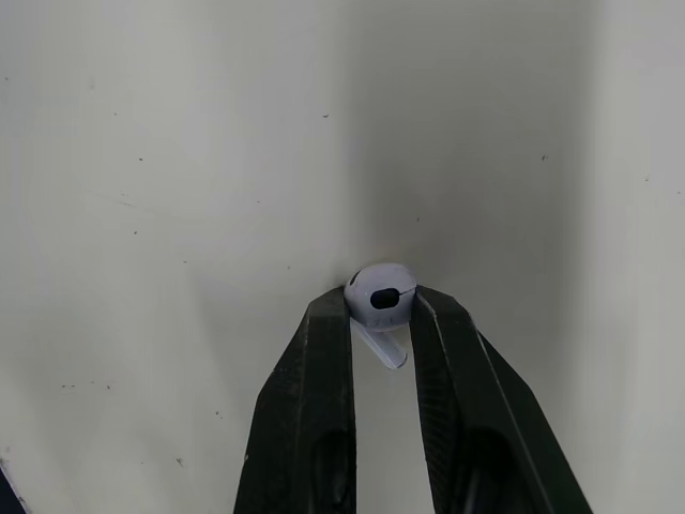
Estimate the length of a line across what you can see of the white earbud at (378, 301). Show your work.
True size ≈ 2.0 cm
Endpoints: (372, 348), (383, 264)
Size in the image = sqrt((383 - 372)^2 + (348 - 264)^2) = 85 px
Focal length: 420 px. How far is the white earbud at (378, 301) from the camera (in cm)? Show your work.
Distance = focal length * true size / size in the image = 420 * 2.0 / 85 = 9.9 cm
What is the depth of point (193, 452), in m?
0.119
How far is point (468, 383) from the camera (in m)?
0.065
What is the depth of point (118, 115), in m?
0.087
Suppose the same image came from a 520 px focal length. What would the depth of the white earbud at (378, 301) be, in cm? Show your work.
Distance = focal length * true size / size in the image = 520 * 2.0 / 85 = 12.2 cm
